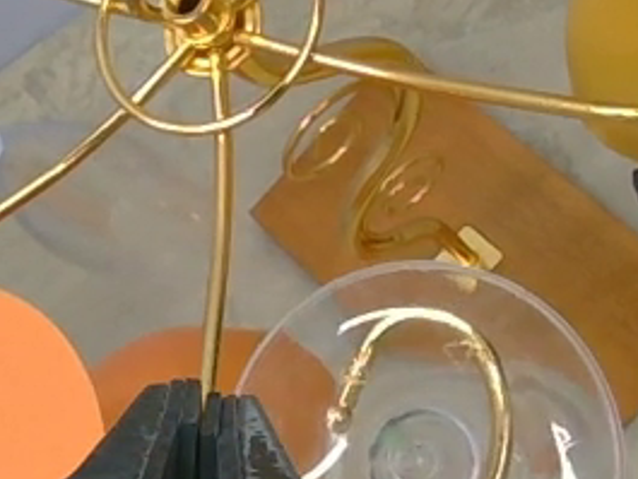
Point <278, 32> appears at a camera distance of 0.606 metres.
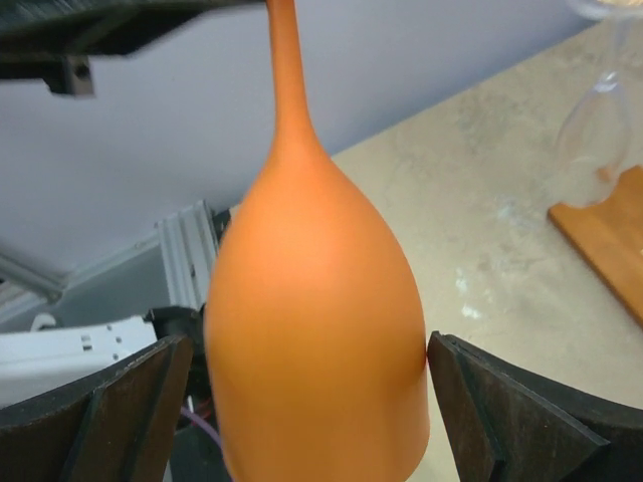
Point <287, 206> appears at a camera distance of 0.121 metres.
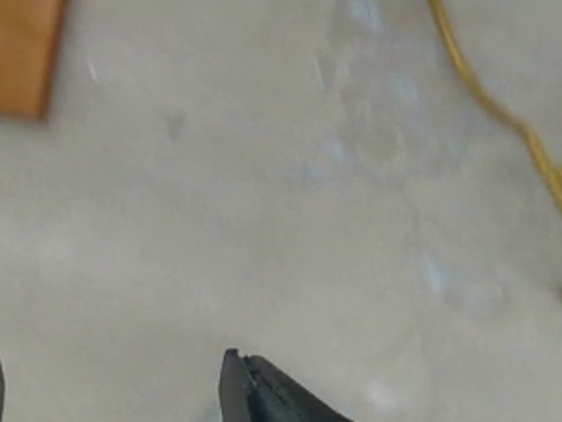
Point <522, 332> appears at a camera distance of 0.396 metres.
